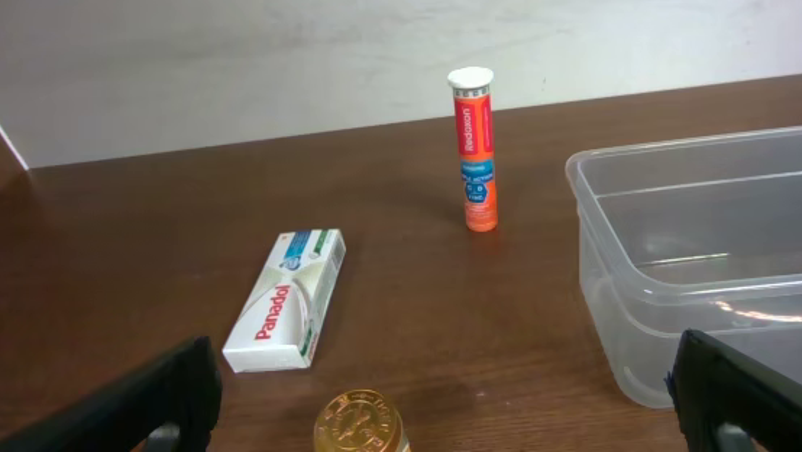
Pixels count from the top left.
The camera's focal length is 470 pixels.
If a printer prints this photo starting from its bottom edge, which of the gold-lidded jar or the white cap at column 469, row 77 gets printed first?
the gold-lidded jar

If this photo were printed on thin paper and viewed from the printed side, on which side would the container at column 746, row 228 be: right or left?
right

If a cord tied at the lens exactly reached the white cap at column 469, row 77, would it be too short for the gold-lidded jar?
no

With the gripper at the image centre, which of its sides is more likely to bump the white Panadol box at column 277, row 329, right or left?
left

